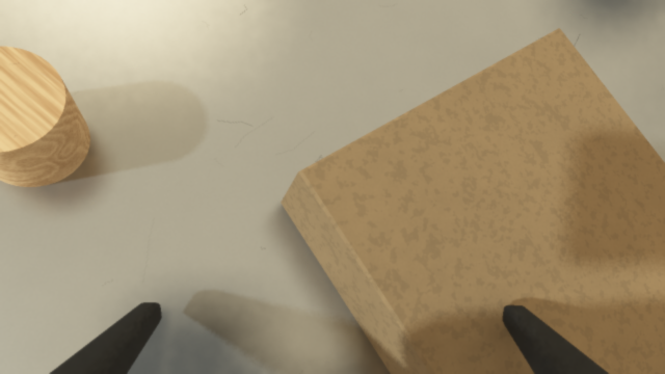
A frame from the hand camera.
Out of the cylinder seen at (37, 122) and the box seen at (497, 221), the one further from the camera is the box.
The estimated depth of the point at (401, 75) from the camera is 17.2 centimetres.
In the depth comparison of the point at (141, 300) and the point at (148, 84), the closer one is the point at (141, 300).
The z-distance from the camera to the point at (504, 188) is 13.0 centimetres.
